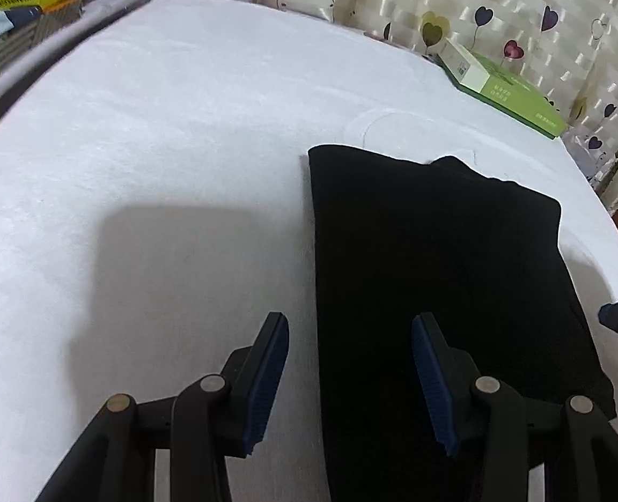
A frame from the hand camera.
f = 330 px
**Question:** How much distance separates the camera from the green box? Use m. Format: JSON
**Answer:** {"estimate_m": 0.397}

